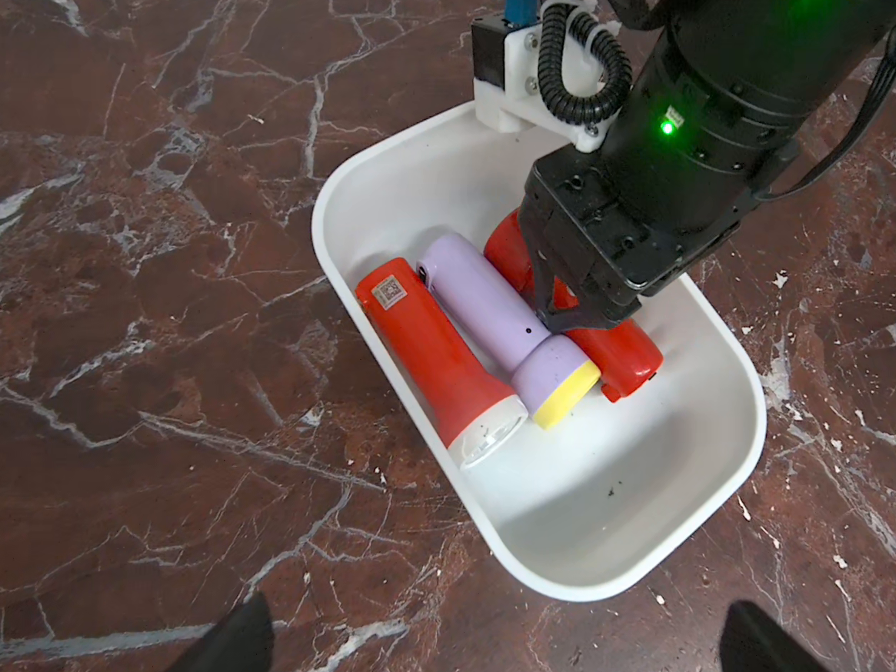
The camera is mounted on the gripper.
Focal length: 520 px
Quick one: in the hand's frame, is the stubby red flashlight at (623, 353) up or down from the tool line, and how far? Down by 5.6 centimetres
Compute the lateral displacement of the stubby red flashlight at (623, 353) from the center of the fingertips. Right by 7.4 centimetres
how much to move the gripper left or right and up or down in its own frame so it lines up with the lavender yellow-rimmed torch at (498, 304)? Right by 0.2 centimetres, down by 3.3 centimetres
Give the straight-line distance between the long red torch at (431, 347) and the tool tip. 19.3 centimetres
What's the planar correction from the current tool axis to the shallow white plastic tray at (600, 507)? Right by 6.1 centimetres, down by 13.1 centimetres
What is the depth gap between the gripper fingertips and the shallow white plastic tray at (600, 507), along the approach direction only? 16.3 centimetres
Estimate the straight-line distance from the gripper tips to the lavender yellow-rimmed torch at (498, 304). 21.5 centimetres
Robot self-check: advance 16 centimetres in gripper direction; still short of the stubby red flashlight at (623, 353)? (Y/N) Y
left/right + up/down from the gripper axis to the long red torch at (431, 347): Left by 3.4 centimetres, down by 4.5 centimetres
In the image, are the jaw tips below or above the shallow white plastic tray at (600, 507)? Below
